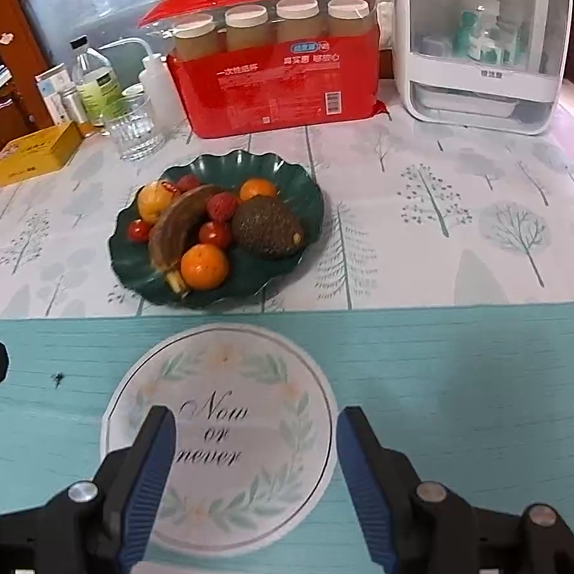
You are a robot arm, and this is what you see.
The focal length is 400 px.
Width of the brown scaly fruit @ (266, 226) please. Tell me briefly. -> roughly 0.068m
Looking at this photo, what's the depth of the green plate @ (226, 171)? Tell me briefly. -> 0.476m from the camera.
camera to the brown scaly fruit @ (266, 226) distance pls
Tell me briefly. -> Roughly 0.356m from the viewpoint.
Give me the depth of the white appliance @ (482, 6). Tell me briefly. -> I'd estimate 0.343m.
